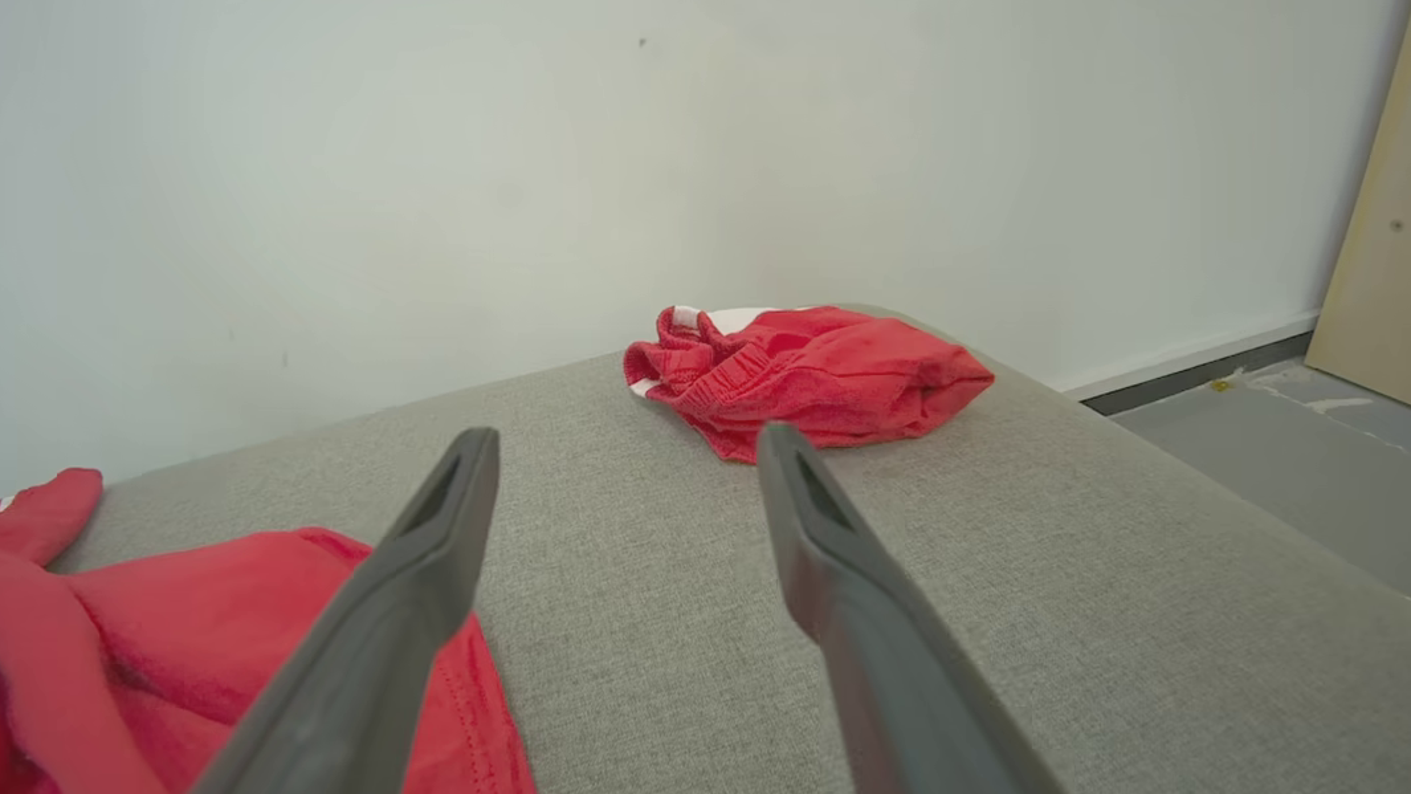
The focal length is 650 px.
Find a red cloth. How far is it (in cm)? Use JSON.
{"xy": [830, 369], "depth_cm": 30.3}
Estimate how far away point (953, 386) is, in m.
0.321
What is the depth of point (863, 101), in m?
0.611
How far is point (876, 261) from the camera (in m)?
0.685
